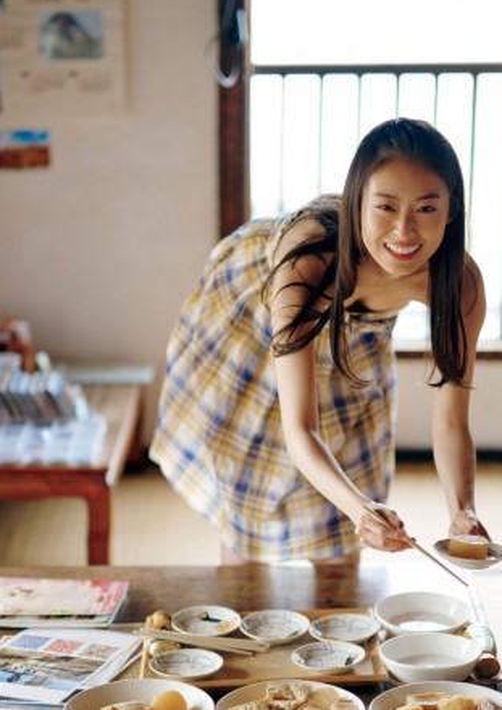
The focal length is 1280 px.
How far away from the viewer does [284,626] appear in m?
2.01

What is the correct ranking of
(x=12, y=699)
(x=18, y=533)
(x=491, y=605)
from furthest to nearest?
1. (x=18, y=533)
2. (x=491, y=605)
3. (x=12, y=699)

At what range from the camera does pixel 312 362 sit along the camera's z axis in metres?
2.11

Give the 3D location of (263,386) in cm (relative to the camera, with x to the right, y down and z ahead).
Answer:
(2, 6, 247)

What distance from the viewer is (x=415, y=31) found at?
429 cm

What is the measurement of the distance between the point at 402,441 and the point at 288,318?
2.33m

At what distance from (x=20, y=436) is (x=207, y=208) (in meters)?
1.15

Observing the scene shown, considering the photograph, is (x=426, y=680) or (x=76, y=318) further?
(x=76, y=318)

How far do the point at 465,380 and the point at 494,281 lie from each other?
3.65 meters

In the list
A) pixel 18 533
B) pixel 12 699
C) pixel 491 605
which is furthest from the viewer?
pixel 18 533

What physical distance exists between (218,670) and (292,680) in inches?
4.9

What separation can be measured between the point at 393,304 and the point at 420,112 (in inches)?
88.5

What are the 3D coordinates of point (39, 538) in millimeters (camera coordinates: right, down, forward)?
(-605, 524, 3651)

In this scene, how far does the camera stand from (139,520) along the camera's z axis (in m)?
3.79

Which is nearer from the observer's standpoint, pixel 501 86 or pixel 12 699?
pixel 12 699

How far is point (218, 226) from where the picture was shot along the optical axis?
4202mm

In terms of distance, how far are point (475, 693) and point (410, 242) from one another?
2.15 feet

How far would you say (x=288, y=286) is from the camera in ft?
6.88

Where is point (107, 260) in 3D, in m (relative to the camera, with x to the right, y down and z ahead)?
(-0.47, -0.31, 4.23)

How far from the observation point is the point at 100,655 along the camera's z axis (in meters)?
1.91

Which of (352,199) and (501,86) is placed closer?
(352,199)

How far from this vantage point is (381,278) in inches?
83.4

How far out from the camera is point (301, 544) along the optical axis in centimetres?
246
